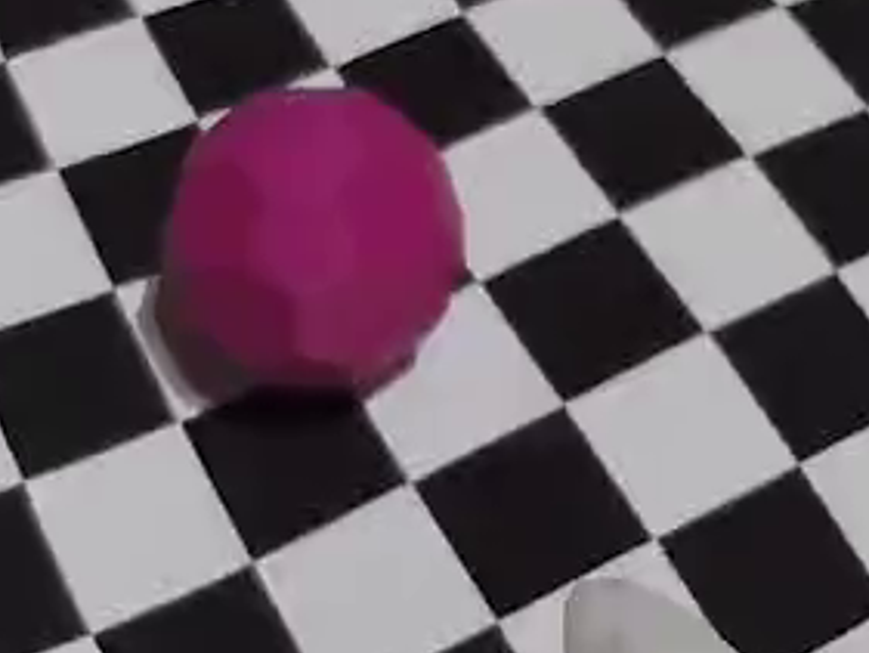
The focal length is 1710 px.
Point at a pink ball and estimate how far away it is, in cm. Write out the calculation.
Location: (313, 230)
Endpoints: (165, 239), (462, 239)
Apparent span = 462 - 165 = 297 px
Real span: about 3.2 cm
Depth = focal length * real span / apparent span = 1710 * 3.2 / 297 = 18.4 cm
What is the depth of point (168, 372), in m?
0.201
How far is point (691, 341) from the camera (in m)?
0.202
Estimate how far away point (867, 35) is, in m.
0.230
